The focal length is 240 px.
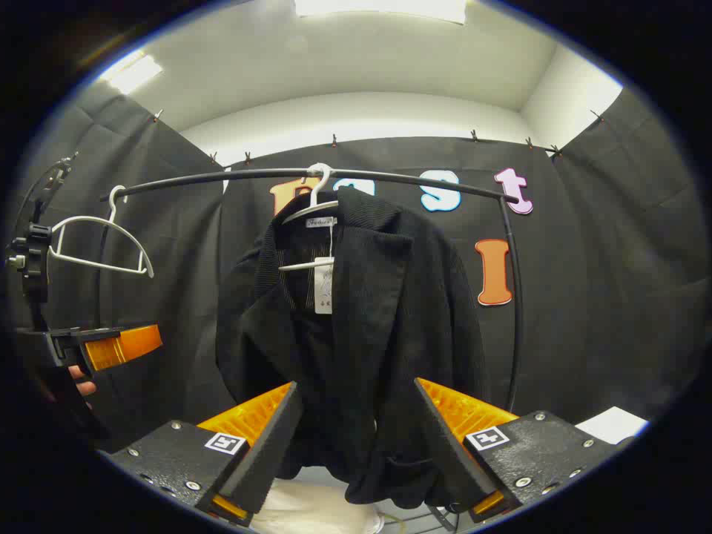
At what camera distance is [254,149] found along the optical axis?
1.342 metres

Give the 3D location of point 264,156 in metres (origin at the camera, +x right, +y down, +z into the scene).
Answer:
(-0.579, -0.803, 1.283)

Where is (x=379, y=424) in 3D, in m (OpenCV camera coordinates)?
(0.029, 0.215, 0.225)

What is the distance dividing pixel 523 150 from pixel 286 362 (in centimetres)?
158.0

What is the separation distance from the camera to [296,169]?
1.296 ft

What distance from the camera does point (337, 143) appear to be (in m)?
1.201

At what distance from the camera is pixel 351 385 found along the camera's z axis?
0.244 m

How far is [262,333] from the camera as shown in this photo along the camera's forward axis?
33.5 cm

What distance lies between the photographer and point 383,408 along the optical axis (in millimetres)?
226

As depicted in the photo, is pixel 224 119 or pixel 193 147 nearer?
pixel 193 147

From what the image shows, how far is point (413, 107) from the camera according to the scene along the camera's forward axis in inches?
57.81

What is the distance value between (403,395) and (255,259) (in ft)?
1.130

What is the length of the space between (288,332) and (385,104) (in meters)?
1.997

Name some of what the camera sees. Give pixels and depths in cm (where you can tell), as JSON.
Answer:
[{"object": "jacket", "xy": [357, 319], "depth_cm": 24.7}, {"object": "empty hanger", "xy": [101, 241]}]

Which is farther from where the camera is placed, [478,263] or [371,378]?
[478,263]

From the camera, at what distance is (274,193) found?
1.227 meters

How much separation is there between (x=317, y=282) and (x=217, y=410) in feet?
3.749
